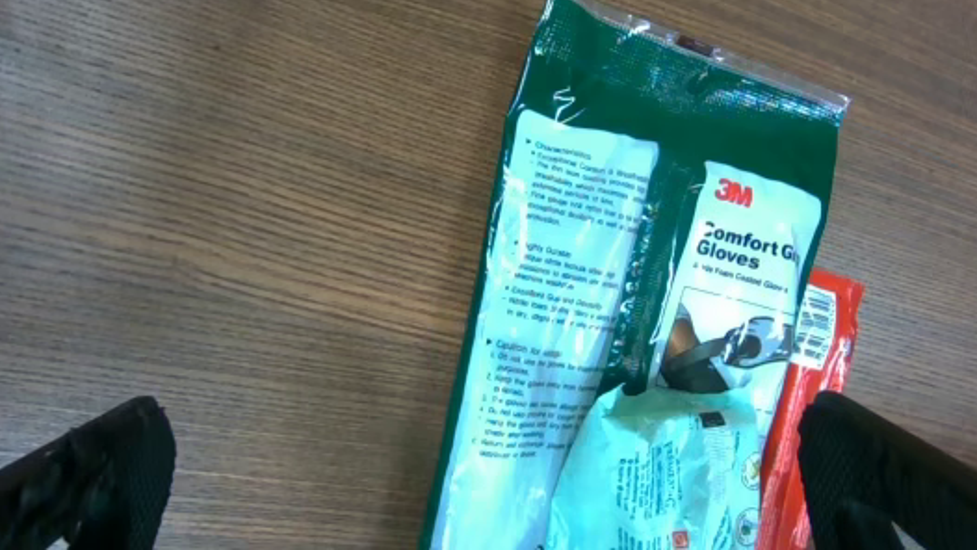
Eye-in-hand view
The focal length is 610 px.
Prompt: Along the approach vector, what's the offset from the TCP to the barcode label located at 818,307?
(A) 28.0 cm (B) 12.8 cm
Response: B

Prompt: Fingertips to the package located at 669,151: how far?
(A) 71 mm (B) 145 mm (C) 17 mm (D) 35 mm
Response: B

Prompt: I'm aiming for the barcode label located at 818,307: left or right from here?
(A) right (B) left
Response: A

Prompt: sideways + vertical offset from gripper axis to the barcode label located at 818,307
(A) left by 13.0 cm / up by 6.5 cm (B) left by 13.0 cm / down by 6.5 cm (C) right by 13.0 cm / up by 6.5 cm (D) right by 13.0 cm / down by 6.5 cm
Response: D

